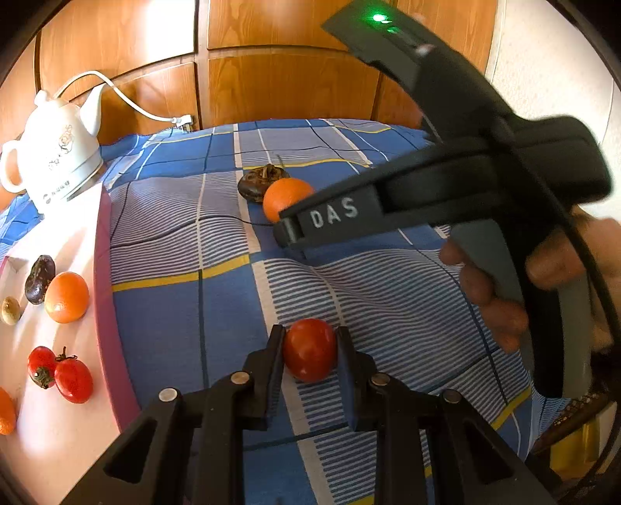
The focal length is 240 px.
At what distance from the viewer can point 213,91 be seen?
0.336 meters

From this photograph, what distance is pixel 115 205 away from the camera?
0.633 ft

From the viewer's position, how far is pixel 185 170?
0.242 m

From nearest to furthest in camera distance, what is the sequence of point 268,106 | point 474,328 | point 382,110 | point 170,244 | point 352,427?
point 352,427
point 474,328
point 170,244
point 268,106
point 382,110

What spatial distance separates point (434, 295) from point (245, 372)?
133 millimetres

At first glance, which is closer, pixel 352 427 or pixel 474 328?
pixel 352 427

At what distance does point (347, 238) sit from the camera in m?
0.075

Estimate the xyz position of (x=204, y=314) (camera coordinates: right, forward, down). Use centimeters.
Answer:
(-6.1, 13.0, 2.6)

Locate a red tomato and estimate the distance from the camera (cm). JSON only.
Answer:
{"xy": [309, 349], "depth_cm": 10.3}

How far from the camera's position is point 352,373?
8.2 cm

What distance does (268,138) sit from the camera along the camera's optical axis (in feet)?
1.060

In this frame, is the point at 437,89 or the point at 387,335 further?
the point at 387,335

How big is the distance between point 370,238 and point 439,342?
0.100 meters

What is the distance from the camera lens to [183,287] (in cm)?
14.0

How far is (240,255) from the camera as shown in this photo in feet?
0.496

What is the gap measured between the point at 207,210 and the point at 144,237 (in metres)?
0.060

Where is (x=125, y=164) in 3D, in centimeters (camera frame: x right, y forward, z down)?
(-28.4, 26.1, -16.6)

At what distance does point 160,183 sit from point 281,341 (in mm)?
227
